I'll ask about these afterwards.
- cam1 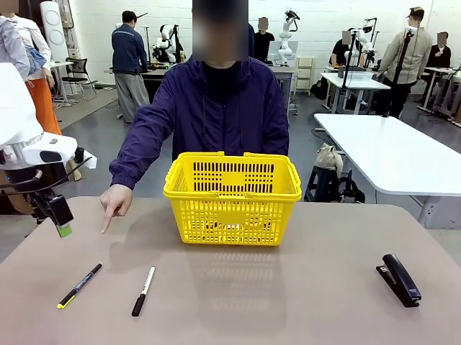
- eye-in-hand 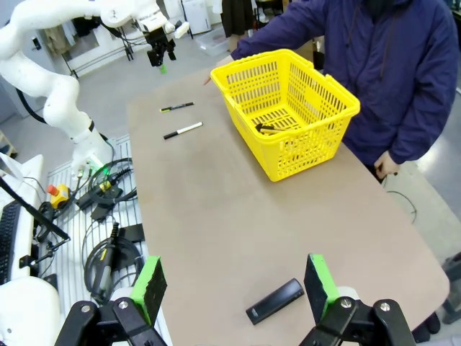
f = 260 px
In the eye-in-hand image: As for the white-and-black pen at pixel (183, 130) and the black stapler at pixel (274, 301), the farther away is the white-and-black pen.
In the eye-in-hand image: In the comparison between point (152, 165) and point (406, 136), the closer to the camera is point (406, 136).
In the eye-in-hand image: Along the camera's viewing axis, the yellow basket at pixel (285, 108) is 82 cm out.
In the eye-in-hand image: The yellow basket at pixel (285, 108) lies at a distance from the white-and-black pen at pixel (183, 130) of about 34 cm.
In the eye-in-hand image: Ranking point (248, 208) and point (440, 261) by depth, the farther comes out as point (440, 261).
